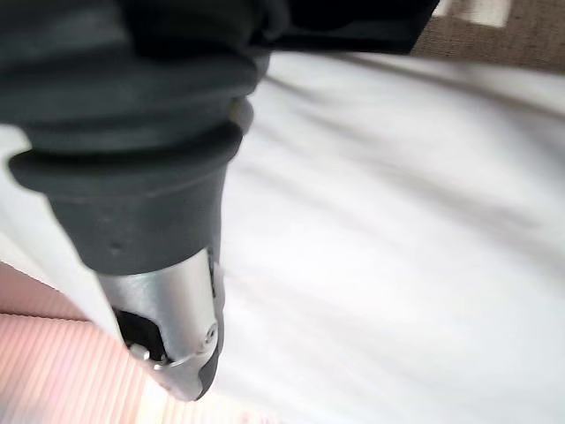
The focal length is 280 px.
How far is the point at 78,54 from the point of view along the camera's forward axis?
101 millimetres

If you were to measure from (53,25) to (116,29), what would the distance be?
21 millimetres

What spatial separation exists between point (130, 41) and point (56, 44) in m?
0.025

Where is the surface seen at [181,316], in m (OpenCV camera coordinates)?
(-0.052, 0.054, 0.164)

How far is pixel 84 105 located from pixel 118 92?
15 mm

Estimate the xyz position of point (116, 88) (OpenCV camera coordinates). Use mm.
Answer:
(-58, -52, 107)

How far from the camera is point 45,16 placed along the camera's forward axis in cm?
9.5

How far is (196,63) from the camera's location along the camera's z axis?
0.372 feet

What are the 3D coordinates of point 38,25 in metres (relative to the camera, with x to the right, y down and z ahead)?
(-0.080, -0.069, 0.095)

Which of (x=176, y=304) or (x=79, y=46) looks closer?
(x=79, y=46)

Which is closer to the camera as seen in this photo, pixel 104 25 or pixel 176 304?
pixel 104 25

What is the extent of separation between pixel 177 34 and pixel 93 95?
40 millimetres

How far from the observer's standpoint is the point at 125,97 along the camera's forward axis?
0.357 ft

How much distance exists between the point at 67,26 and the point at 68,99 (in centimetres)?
2.5

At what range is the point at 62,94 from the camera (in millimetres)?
107

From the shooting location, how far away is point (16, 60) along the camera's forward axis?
3.94 inches

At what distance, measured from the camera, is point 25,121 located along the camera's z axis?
11.3 centimetres

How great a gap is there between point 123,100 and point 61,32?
27 millimetres

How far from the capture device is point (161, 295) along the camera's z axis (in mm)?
153

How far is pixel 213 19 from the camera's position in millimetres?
112
